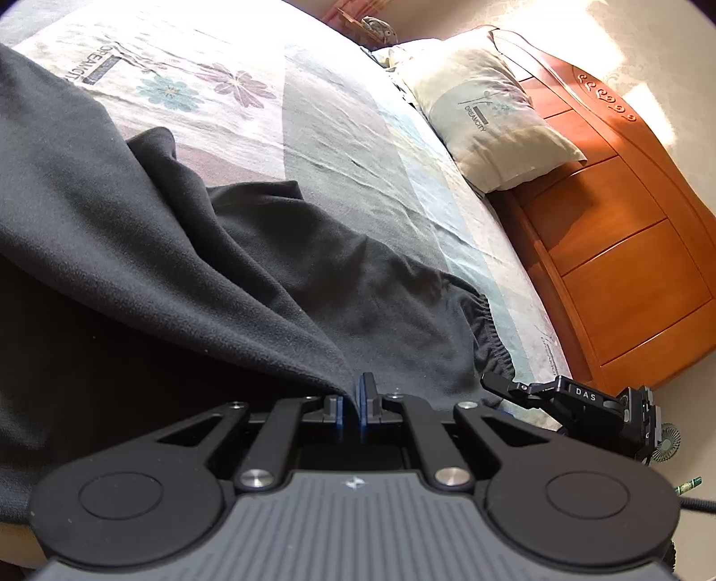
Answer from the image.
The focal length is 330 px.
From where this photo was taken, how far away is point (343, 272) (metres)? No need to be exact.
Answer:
~0.25 metres.
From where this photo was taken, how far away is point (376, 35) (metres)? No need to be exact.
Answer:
~1.39 metres.
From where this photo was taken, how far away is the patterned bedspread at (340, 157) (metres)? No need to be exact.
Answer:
~0.38 metres.
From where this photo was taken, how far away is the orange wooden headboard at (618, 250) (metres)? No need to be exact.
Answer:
~0.67 metres.
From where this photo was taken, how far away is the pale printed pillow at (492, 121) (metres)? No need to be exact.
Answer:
~0.77 metres.
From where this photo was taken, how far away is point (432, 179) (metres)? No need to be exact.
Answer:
~0.61 metres.
